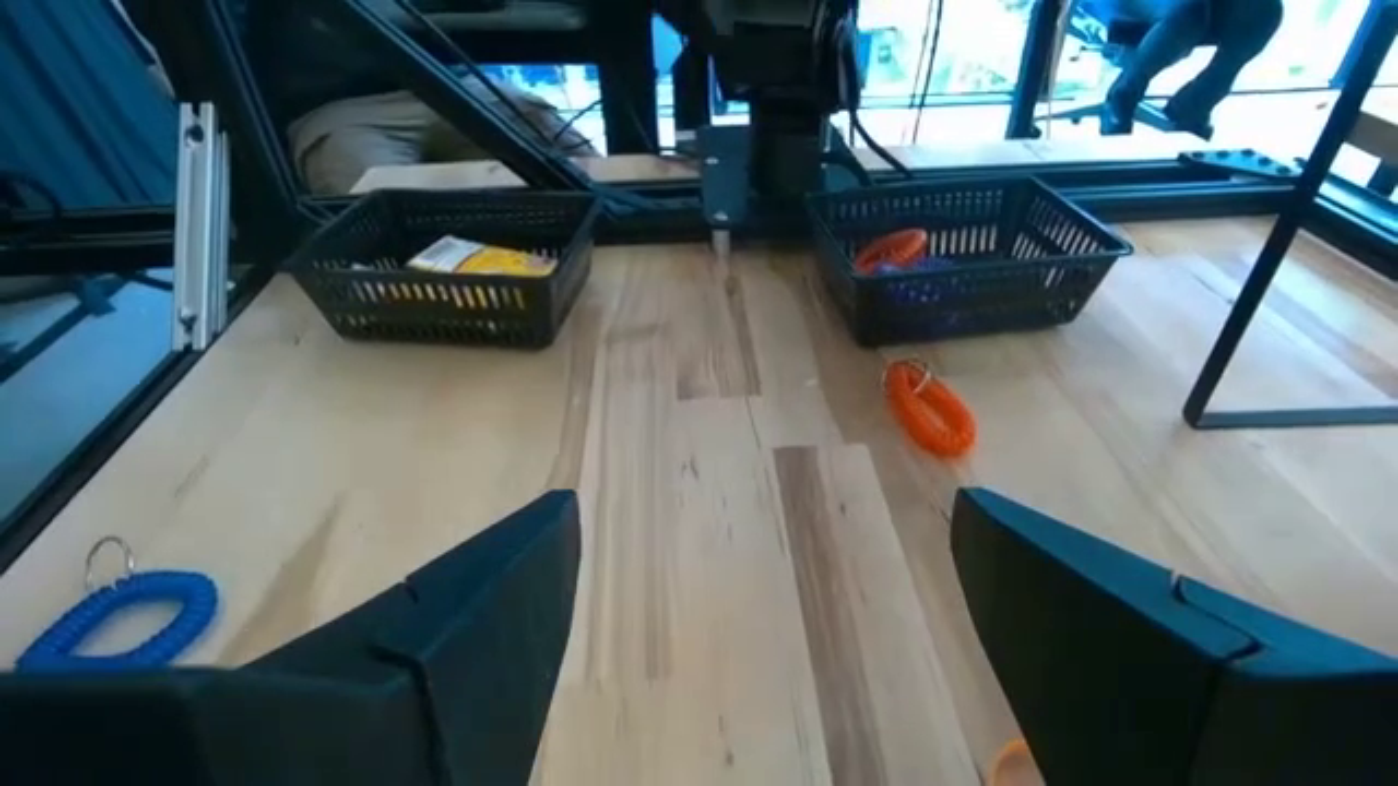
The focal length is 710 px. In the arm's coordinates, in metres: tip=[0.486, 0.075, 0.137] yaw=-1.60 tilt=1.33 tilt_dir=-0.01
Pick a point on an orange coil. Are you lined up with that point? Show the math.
Orange coil: pixel (933, 415)
Going straight down, the gripper lands: below the picture
Offset right in the picture: about 0.087 m
Offset up in the picture: about 0.198 m
Picture right, in the arm's axes = (cos(yaw), sin(yaw)) = (cos(-1.60), sin(-1.60)) = (-0.029, -1.000)
Picture up, in the arm's axes = (-sin(yaw), cos(yaw)) = (1.000, -0.029)
Move = offset right * picture right + offset up * picture up = 0.087 * (-0.029, -1.000) + 0.198 * (1.000, -0.029) = (0.195, -0.093) m
Target = tip + move = (0.486, 0.075) + (0.195, -0.093) = (0.681, -0.018) m
Distance to move = sqrt(0.195^2 + (-0.093)^2) = 0.216 m
Lined up (within 0.02 m)? 0.216 >= 0.02, so no
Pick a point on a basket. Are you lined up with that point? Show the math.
Basket: pixel (992, 287)
Going straight down, the gripper lands: below the picture
Offset right in the picture: about 0.130 m
Offset up in the picture: about 0.261 m
Picture right, in the arm's axes = (cos(yaw), sin(yaw)) = (cos(-1.60), sin(-1.60)) = (-0.029, -1.000)
Picture up, in the arm's axes = (-sin(yaw), cos(yaw)) = (1.000, -0.029)
Move = offset right * picture right + offset up * picture up = 0.130 * (-0.029, -1.000) + 0.261 * (1.000, -0.029) = (0.257, -0.138) m
Target = tip + move = (0.486, 0.075) + (0.257, -0.138) = (0.743, -0.063) m
Distance to move = sqrt(0.257^2 + (-0.138)^2) = 0.292 m
Lined up (within 0.02 m)? 0.292 >= 0.02, so no
